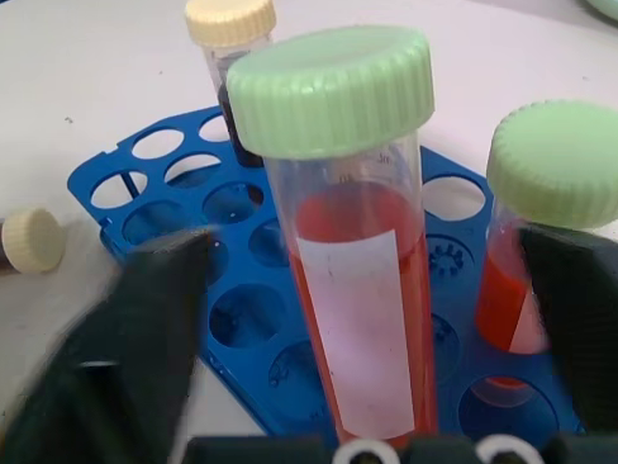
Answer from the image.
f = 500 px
the red tube at (505, 301)-to-spot at pixel (242, 259) depth gap = 0.054 m
the cream cap at (38, 241) camera range = 0.252 m
range to the spot at pixel (179, 421) = 0.079 m
range offset the spot at pixel (281, 372) behind the spot at pixel (239, 75) = 0.081 m
farther one between the spot at pixel (260, 391) and the spot at pixel (345, 71) = the spot at pixel (260, 391)
distance from camera to the spot at pixel (389, 304) = 0.103 m
the red tube at (505, 301) ↔ the spot at pixel (239, 75) distance = 0.099 m
